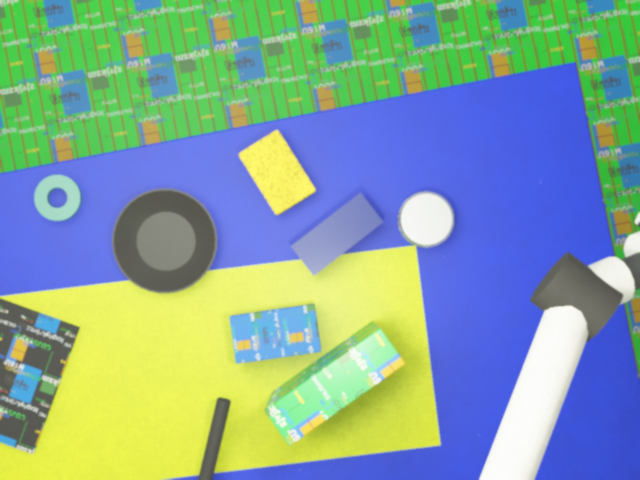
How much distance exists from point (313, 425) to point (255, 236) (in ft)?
1.33

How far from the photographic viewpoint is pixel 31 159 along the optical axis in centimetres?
296.6

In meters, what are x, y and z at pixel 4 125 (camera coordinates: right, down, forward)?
(-0.688, -0.250, 2.968)

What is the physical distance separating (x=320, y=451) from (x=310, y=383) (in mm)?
324

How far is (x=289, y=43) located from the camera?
2972 millimetres

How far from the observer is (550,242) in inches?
82.96

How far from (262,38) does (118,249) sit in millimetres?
1013

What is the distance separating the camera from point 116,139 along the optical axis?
2967 millimetres

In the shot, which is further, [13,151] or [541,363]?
[13,151]

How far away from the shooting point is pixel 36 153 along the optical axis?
9.733ft

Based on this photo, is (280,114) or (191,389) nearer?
(191,389)

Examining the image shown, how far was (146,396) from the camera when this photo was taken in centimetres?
210.1

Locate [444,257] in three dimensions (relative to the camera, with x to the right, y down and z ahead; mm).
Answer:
(193, 27, 2107)

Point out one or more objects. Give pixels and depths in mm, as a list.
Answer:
- block [337,234]: 2057 mm
- box [332,382]: 1805 mm

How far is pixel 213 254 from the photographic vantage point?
2.08 metres

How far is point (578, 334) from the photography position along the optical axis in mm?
1713

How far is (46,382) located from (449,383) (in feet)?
2.04

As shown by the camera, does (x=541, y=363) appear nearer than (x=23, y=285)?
Yes
